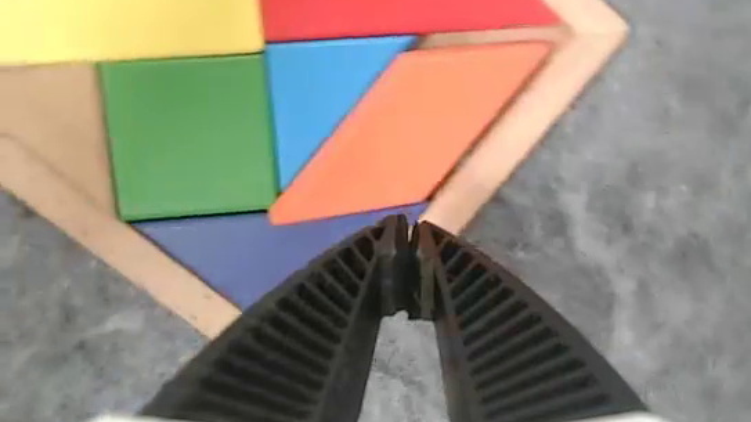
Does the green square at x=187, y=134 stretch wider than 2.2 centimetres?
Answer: yes
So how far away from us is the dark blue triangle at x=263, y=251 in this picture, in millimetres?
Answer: 146 millimetres
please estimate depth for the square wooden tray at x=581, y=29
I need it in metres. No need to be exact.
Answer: 0.15 metres
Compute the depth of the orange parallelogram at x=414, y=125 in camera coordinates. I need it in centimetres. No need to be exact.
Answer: 15 centimetres
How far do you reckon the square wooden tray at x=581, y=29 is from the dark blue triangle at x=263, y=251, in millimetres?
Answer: 92 millimetres
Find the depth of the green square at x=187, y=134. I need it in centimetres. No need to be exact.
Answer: 14 centimetres
